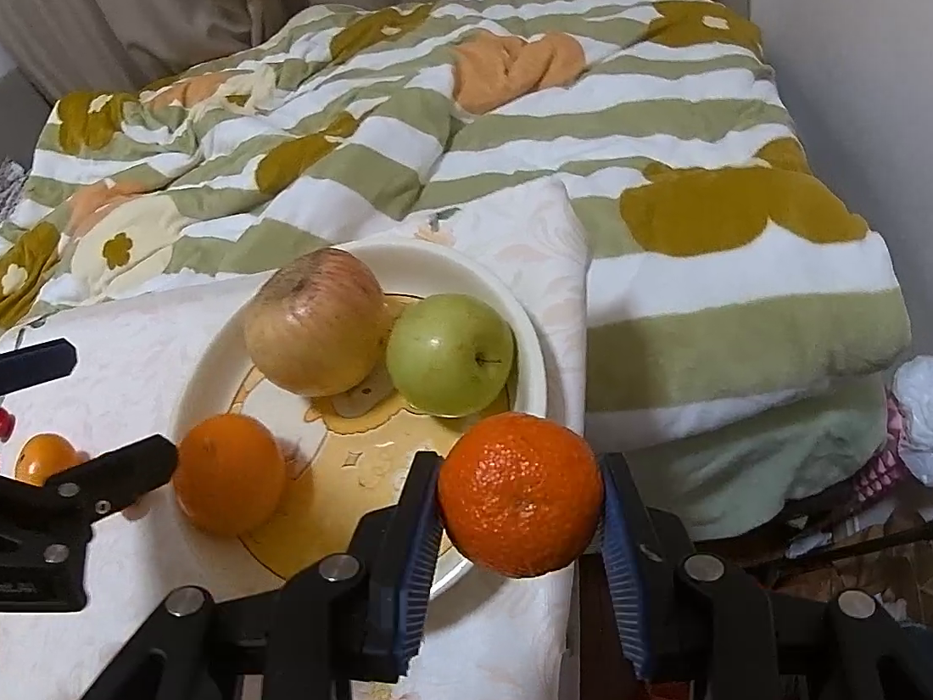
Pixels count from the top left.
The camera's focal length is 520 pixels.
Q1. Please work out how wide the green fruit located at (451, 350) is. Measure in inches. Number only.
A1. 2.2

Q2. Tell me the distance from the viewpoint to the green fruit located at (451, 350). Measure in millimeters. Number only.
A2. 208

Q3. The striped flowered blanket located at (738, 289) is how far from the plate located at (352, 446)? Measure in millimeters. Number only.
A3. 305

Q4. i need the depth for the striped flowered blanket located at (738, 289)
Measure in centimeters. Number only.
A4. 38.3

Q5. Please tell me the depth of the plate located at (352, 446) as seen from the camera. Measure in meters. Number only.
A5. 0.243

